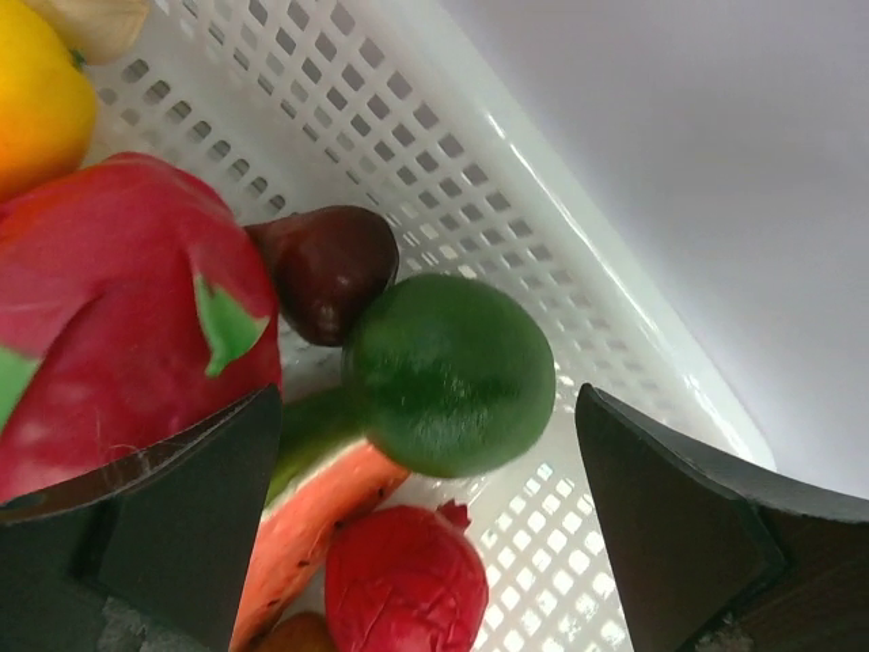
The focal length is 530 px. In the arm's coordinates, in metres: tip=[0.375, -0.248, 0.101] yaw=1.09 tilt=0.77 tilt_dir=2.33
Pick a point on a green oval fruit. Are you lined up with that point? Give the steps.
Green oval fruit: pixel (451, 366)
Spot straight below the gripper: (425, 401)
Error right in the picture ≈ 0.007 m
Error up in the picture ≈ 0.010 m
Picture right, in the arm's axes = (cos(yaw), sin(yaw)) = (cos(1.09), sin(1.09)) = (0.462, 0.887)
Picture up, in the arm's axes = (-sin(yaw), cos(yaw)) = (-0.887, 0.462)
Move = error right * picture right + error up * picture up = 0.007 * (0.462, 0.887) + 0.010 * (-0.887, 0.462) = (-0.006, 0.011) m
Goal = tip + move = (0.375, -0.248) + (-0.006, 0.011) = (0.369, -0.237) m
Distance to move = sqrt((-0.006)^2 + 0.011^2) = 0.013 m
Lined up (within 0.02 m)? 0.013 < 0.02, so yes
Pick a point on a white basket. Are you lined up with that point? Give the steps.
White basket: pixel (300, 105)
Spot straight below the gripper: (425, 401)
Error right in the picture ≈ -0.027 m
Error up in the picture ≈ 0.090 m
Picture right, in the arm's axes = (cos(yaw), sin(yaw)) = (cos(1.09), sin(1.09)) = (0.462, 0.887)
Picture up, in the arm's axes = (-sin(yaw), cos(yaw)) = (-0.887, 0.462)
Move = error right * picture right + error up * picture up = -0.027 * (0.462, 0.887) + 0.090 * (-0.887, 0.462) = (-0.092, 0.018) m
Goal = tip + move = (0.375, -0.248) + (-0.092, 0.018) = (0.283, -0.230) m
Distance to move = sqrt((-0.092)^2 + 0.018^2) = 0.094 m
Lined up (within 0.02 m)? 0.094 >= 0.02, so no
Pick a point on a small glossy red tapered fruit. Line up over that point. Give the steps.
Small glossy red tapered fruit: pixel (330, 257)
Spot straight below the gripper: (425, 401)
Error right in the picture ≈ -0.021 m
Error up in the picture ≈ 0.040 m
Picture right, in the arm's axes = (cos(yaw), sin(yaw)) = (cos(1.09), sin(1.09)) = (0.462, 0.887)
Picture up, in the arm's axes = (-sin(yaw), cos(yaw)) = (-0.887, 0.462)
Move = error right * picture right + error up * picture up = -0.021 * (0.462, 0.887) + 0.040 * (-0.887, 0.462) = (-0.045, 0.000) m
Goal = tip + move = (0.375, -0.248) + (-0.045, 0.000) = (0.330, -0.248) m
Distance to move = sqrt((-0.045)^2 + 0.000^2) = 0.045 m
Lined up to begin with (within 0.02 m)? 0.045 >= 0.02, so no
